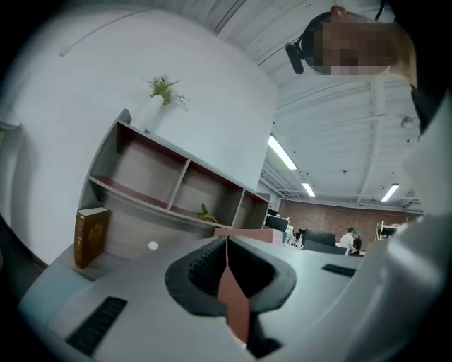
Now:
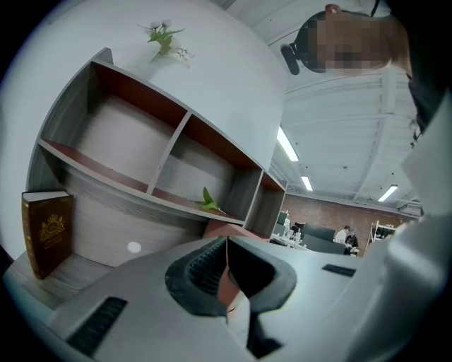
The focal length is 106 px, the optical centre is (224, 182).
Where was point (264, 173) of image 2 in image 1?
[246, 191]
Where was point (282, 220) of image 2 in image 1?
[283, 226]
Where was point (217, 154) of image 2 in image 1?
[211, 178]
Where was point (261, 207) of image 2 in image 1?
[251, 216]
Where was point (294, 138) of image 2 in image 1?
[291, 148]
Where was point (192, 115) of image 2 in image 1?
[191, 161]
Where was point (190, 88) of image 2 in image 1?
[188, 129]
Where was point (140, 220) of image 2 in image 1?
[158, 226]
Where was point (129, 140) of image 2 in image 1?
[150, 173]
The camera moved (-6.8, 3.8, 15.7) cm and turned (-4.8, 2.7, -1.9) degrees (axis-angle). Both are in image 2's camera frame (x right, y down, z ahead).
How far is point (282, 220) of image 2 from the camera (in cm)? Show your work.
Same point in image 1: (283, 226)
Lens distortion: too large to triangulate
Depth: about 211.4 cm
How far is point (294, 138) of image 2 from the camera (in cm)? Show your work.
Same point in image 1: (291, 148)
Lens distortion: too large to triangulate
Depth: about 206.1 cm
